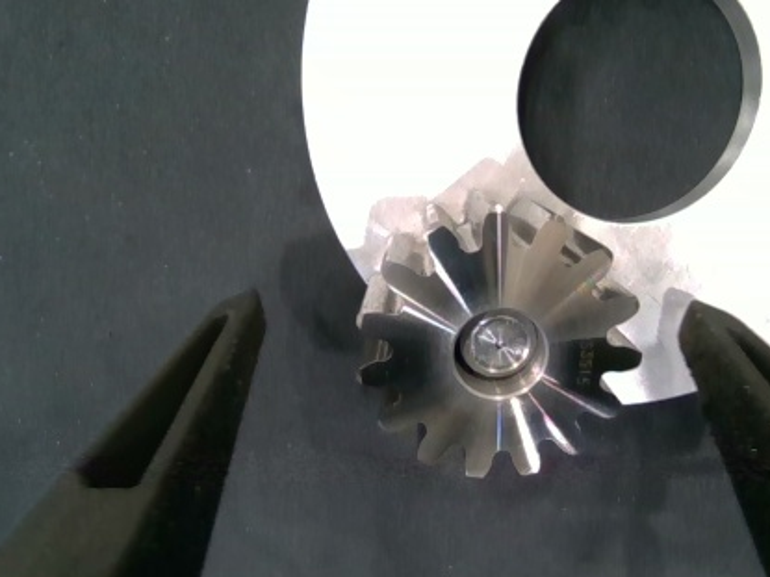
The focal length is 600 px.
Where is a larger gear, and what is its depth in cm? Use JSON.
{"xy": [500, 362], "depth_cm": 11.0}
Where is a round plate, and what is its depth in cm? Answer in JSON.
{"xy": [385, 112], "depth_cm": 12.6}
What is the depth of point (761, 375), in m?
0.100
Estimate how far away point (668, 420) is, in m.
0.160
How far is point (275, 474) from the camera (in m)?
0.162
